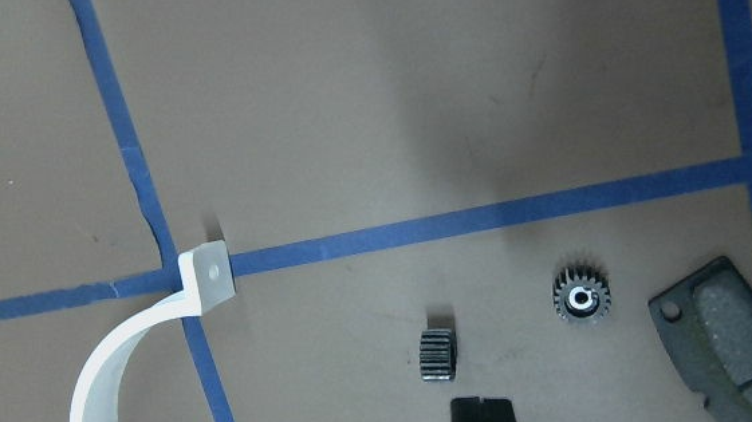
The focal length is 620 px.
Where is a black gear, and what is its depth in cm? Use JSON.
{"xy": [582, 292], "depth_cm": 25.6}
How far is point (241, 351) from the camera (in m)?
0.290
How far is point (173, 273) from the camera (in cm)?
28.6
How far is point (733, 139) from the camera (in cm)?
23.4
